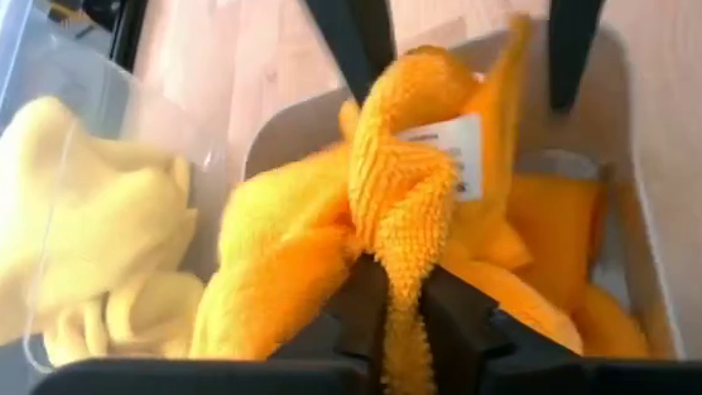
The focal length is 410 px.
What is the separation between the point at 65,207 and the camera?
220 millimetres

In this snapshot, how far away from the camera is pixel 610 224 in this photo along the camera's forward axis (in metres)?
0.17

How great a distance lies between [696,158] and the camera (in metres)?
0.16

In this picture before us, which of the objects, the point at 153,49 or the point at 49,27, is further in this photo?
the point at 153,49

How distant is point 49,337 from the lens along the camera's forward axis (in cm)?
23.8

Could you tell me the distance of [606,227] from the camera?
0.560 feet

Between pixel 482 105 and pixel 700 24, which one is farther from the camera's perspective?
pixel 700 24

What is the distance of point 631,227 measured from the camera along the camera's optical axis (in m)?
0.16

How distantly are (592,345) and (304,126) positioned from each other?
0.14 metres

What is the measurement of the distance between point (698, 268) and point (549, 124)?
3.13 inches

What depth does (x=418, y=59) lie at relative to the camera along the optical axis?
0.335ft

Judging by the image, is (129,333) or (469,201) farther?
(129,333)

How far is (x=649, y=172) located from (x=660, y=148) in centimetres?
1.2

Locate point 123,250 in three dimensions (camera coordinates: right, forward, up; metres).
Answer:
(-0.126, 0.228, -0.030)

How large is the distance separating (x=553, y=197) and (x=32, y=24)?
252 millimetres

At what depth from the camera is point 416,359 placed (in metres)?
0.08

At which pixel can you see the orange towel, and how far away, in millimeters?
(394, 207), 95 millimeters

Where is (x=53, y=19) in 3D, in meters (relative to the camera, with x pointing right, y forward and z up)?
(-0.156, 0.220, 0.094)

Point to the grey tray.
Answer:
[630, 169]
